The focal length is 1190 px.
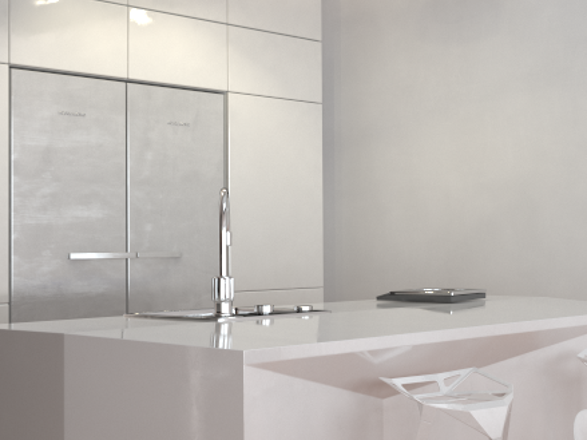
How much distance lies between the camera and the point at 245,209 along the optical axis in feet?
18.1

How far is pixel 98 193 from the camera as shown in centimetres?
495

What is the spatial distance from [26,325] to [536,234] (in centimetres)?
268

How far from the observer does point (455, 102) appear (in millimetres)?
5661

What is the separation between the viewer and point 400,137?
590cm

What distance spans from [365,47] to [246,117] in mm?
880

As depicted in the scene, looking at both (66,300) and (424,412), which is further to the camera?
(66,300)

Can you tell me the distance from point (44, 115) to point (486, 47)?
2072 millimetres

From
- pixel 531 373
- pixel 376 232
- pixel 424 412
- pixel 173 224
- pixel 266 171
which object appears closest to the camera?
pixel 424 412

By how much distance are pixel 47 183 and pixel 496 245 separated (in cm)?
206

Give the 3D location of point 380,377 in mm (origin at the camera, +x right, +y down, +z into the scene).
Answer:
(235, 425, 3192)

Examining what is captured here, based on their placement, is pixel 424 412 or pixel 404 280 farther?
pixel 404 280

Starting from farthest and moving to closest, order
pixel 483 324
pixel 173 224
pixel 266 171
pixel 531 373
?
1. pixel 266 171
2. pixel 173 224
3. pixel 531 373
4. pixel 483 324

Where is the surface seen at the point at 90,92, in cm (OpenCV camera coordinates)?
(-82, -52, 493)

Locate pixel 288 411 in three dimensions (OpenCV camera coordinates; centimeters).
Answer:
(-1, 48, 302)

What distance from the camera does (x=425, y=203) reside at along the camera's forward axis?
578 cm

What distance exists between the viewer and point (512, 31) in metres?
5.43

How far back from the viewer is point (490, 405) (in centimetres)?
312

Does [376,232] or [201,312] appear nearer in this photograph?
[201,312]

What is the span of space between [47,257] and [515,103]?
2.20 meters

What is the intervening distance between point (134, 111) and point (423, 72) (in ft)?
4.95

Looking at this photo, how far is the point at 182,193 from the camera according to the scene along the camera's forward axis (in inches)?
208

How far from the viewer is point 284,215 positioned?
5.71 meters
